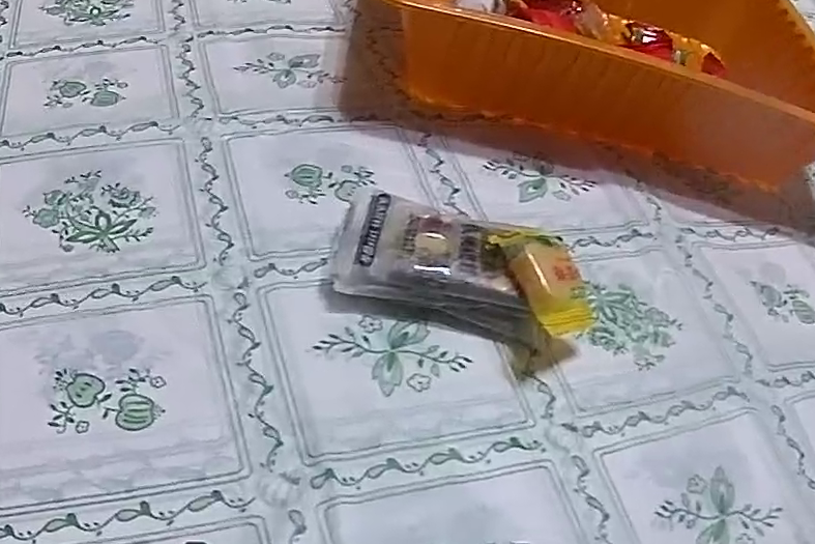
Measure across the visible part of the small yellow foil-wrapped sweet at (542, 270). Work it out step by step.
True size ≈ 4.4 cm
Endpoints: (519, 230), (580, 334)
Apparent size = √((580 − 519)² + (334 − 230)²) = 121 px
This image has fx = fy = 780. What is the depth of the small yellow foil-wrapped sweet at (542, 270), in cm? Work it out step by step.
Depth = focal length × true size ÷ apparent size = 780 × 4.4 ÷ 121 = 28.4 cm
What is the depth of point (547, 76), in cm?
33.9
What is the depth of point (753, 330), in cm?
31.4
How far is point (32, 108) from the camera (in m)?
0.330
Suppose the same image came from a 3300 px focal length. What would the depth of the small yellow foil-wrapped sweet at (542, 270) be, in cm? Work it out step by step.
Depth = focal length × true size ÷ apparent size = 3300 × 4.4 ÷ 121 = 120.0 cm
